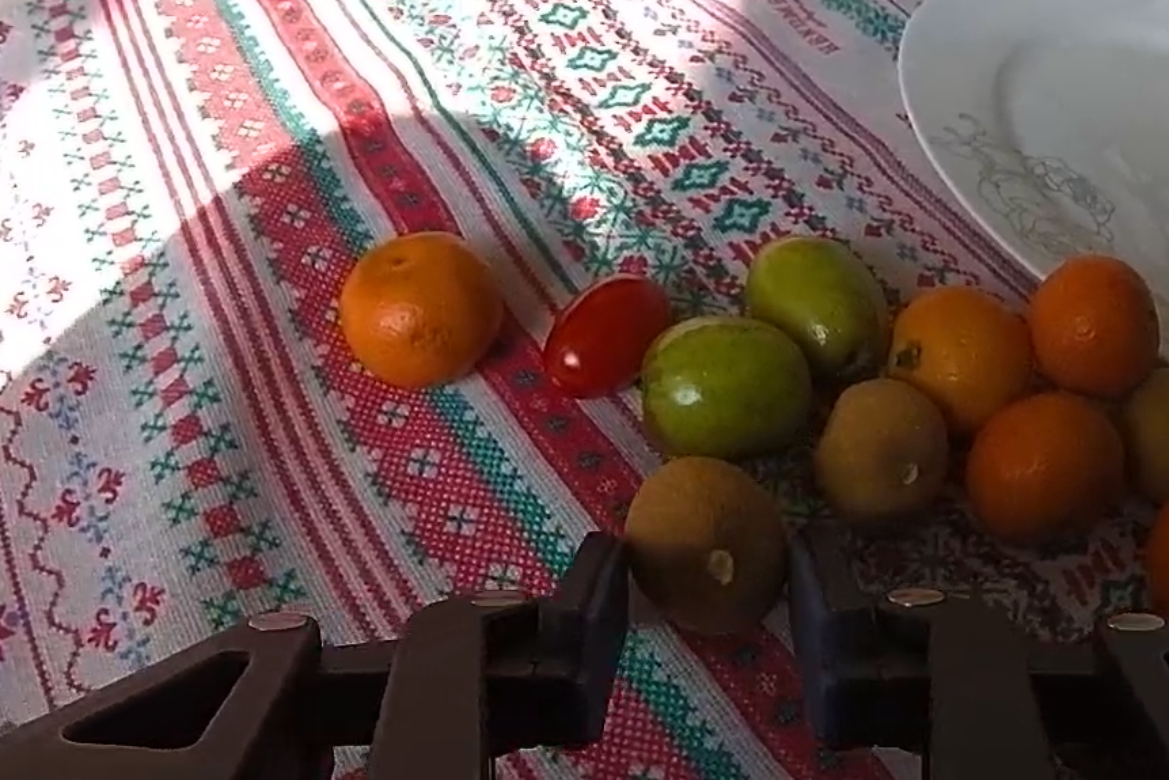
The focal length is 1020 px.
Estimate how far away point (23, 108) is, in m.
0.237
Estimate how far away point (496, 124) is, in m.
0.253
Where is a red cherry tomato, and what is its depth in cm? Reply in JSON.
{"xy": [604, 332], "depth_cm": 19.8}
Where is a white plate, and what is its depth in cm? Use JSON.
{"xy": [1118, 110], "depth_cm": 29.4}
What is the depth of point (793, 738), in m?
0.161
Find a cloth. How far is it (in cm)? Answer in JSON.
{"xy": [23, 405], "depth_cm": 17.8}
